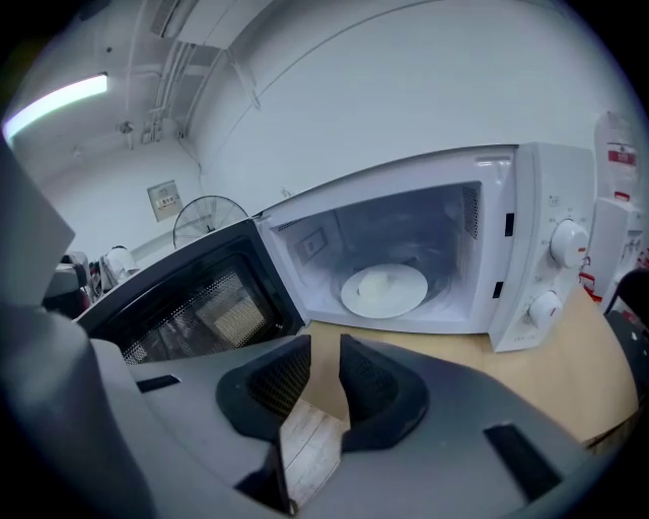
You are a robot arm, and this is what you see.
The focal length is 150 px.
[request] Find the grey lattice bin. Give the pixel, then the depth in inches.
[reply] grey lattice bin not found
[request] Report the point-to-point distance between pixel (460, 225) and pixel (318, 255). Give it in inches.
[reply] 12.5 inches
[request] Find a door and give the pixel.
[reply] (194, 304)
[request] Give me the range from the camera to pixel (368, 298). Give it in inches.
[reply] 9.9 inches
